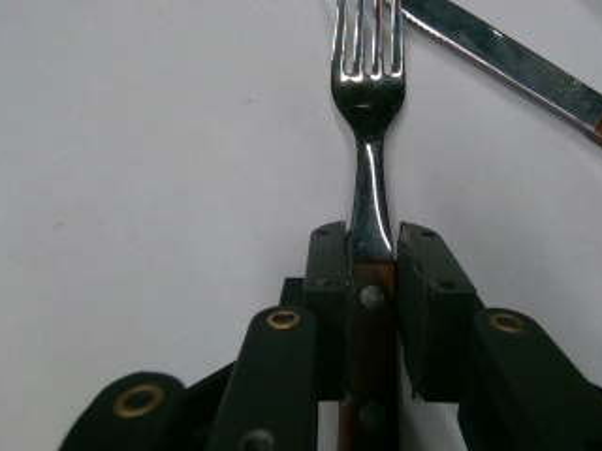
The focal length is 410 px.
Is the spot at <19, 68> further back in the scene than the knife at <580, 98>? (yes/no) -> yes
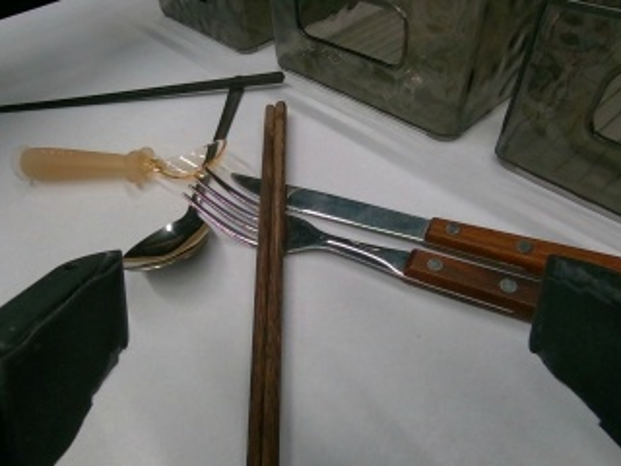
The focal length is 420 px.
Is the spot at <148, 284> further back in the scene than the spot at <226, 43>? (yes/no) -> no
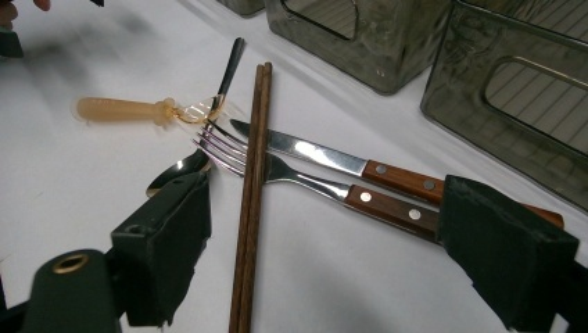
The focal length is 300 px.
Is the chopsticks at <251, 201> further back in the scene than the spot at <269, 92>? (yes/no) -> no
